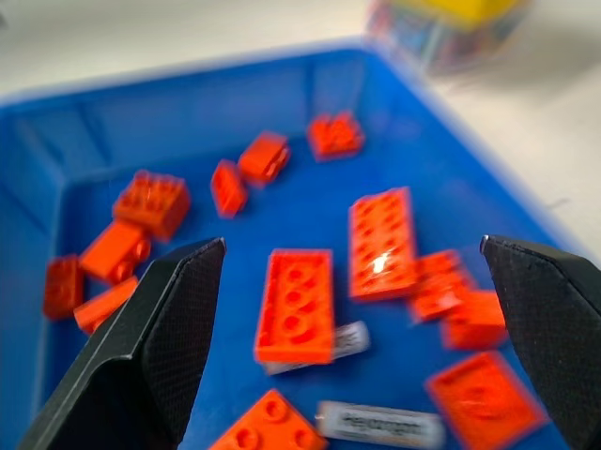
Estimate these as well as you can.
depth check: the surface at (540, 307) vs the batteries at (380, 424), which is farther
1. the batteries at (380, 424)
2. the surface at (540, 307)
1.
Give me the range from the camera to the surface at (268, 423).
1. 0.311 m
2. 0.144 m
2.
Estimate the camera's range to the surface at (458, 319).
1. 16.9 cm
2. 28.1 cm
1.
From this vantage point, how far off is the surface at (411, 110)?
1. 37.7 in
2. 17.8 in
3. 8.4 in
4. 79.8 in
3.
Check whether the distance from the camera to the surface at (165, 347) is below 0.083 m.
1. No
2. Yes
2.
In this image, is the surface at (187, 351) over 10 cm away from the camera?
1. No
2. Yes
1.
